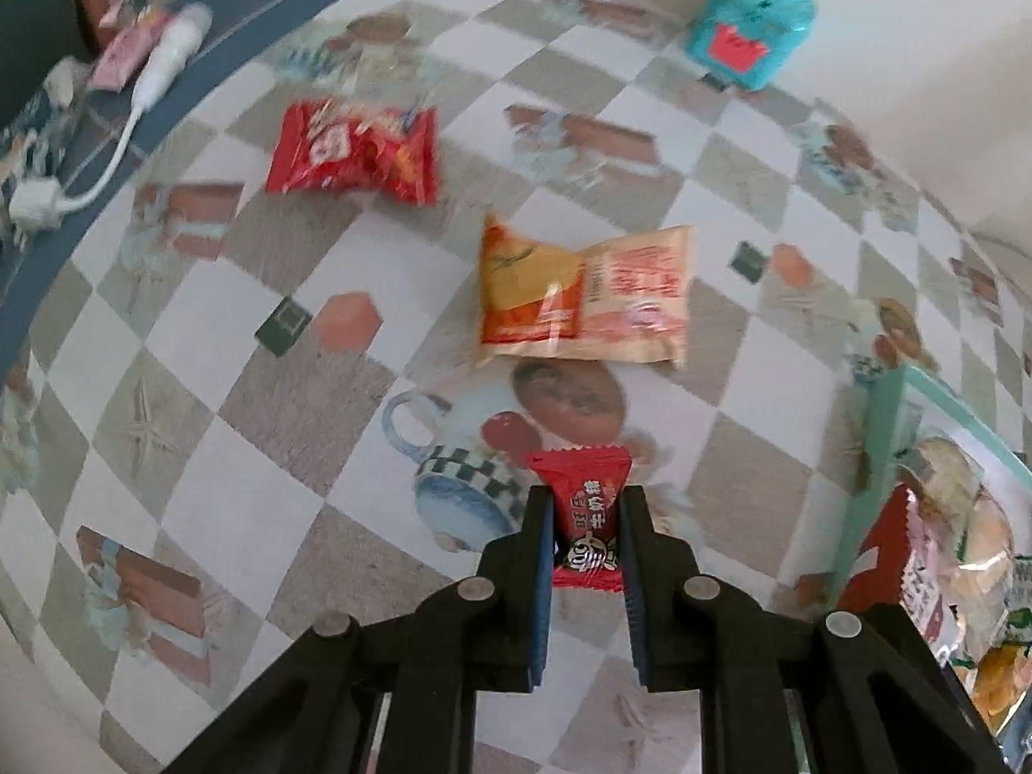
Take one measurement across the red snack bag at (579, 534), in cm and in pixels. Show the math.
Real span ≈ 3.6 cm
Edge pixels: (579, 448), (579, 586)
Apparent span = 586 - 448 = 138 px
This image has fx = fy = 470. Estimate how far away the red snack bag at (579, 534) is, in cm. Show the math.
Distance = focal length * real span / apparent span = 470 * 3.6 / 138 = 12.3 cm
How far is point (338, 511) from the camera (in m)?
0.165
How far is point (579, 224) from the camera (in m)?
0.228
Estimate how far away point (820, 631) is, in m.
0.065
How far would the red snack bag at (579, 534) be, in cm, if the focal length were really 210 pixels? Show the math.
Distance = focal length * real span / apparent span = 210 * 3.6 / 138 = 5.5 cm
